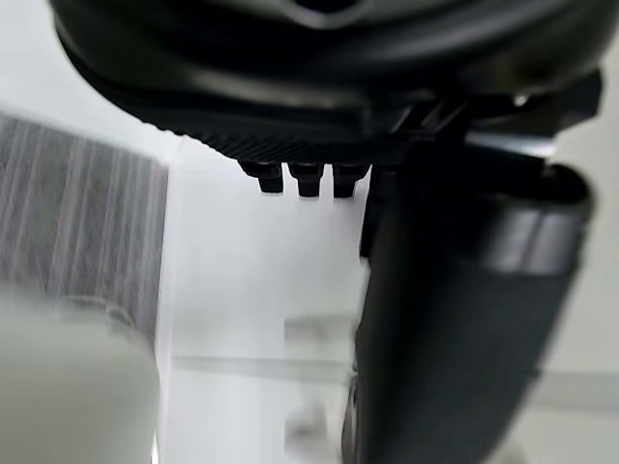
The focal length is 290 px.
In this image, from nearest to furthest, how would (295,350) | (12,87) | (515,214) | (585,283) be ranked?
(515,214)
(585,283)
(295,350)
(12,87)

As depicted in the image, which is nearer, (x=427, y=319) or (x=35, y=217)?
(x=427, y=319)

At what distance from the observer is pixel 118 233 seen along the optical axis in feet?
1.951

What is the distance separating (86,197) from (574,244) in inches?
28.90

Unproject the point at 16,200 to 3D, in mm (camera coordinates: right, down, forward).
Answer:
(-533, -79, 501)

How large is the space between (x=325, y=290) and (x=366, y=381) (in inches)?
7.43

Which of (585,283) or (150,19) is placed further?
(585,283)

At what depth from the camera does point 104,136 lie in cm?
60.5

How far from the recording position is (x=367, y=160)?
70mm

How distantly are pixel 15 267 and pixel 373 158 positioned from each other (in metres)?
0.673

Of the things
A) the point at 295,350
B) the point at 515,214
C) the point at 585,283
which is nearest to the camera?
the point at 515,214

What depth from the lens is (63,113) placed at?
0.540 metres

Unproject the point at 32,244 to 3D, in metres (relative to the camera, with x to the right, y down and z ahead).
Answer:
(-0.506, -0.003, 0.504)

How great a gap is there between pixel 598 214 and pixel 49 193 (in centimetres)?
75.2

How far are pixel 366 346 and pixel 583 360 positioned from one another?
0.412ft

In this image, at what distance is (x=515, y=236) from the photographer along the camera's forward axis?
42 millimetres

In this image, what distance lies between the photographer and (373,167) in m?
0.086

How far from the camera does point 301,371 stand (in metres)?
0.259

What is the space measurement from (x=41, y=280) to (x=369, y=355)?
66.4 cm

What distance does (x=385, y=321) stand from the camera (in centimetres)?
5.7

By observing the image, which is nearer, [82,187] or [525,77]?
[525,77]

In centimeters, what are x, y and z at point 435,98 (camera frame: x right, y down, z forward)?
(1.9, -2.5, 4.9)

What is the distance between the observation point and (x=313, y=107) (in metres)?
0.051
